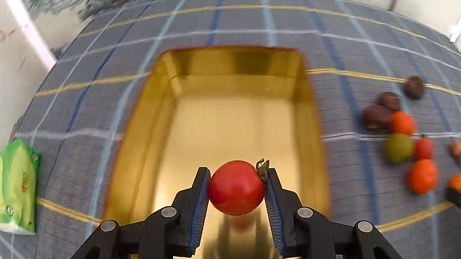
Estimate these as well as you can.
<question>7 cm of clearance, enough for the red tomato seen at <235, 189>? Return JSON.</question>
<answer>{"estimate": true}</answer>
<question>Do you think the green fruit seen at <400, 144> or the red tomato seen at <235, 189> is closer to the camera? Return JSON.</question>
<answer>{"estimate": "red tomato"}</answer>
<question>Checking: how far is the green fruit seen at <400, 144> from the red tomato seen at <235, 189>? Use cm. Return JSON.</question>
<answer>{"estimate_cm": 19.0}</answer>
